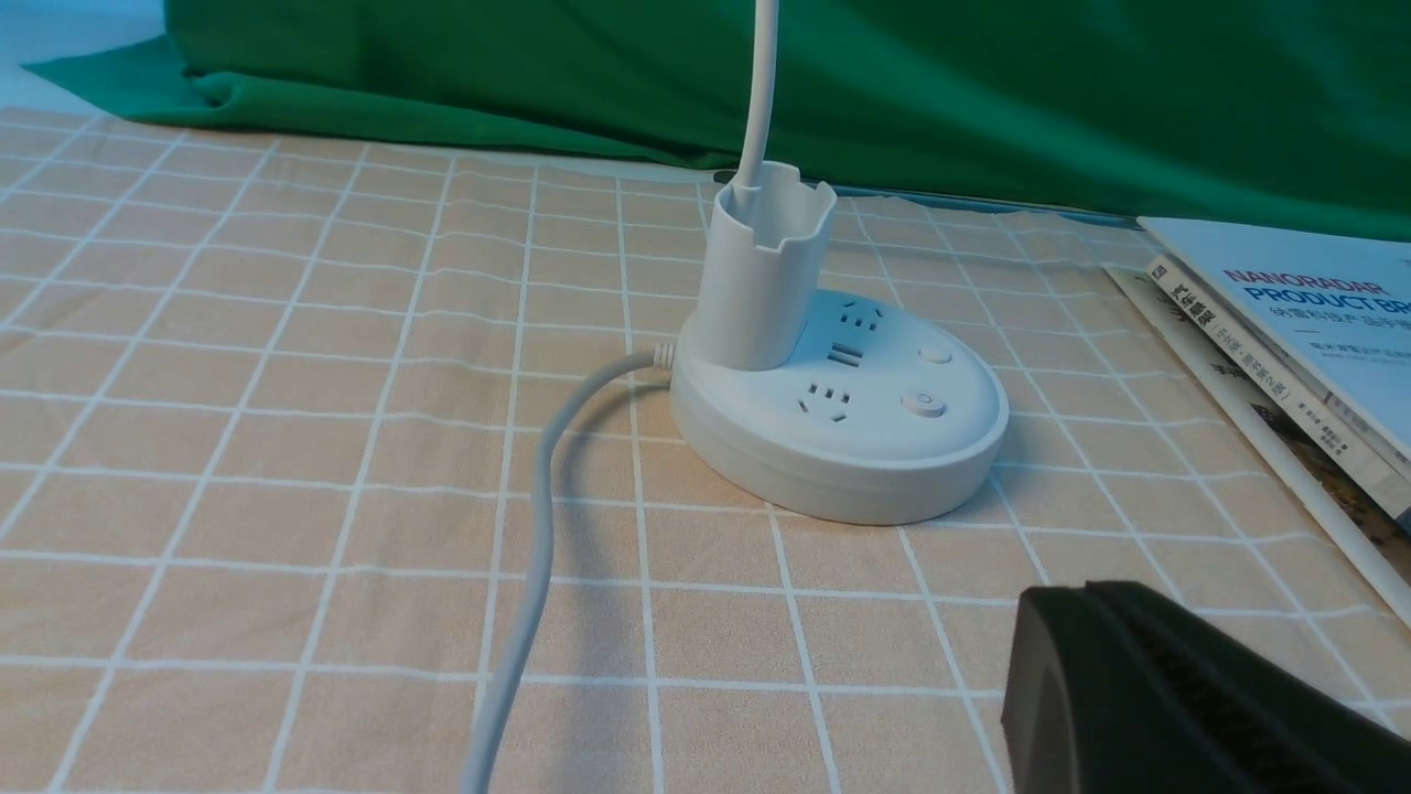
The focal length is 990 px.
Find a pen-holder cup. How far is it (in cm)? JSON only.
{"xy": [761, 265], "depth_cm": 34.2}
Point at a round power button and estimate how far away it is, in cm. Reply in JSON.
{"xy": [922, 405], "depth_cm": 36.5}
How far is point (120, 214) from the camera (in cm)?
46.6
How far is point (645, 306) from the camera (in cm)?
47.3
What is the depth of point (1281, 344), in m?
0.431
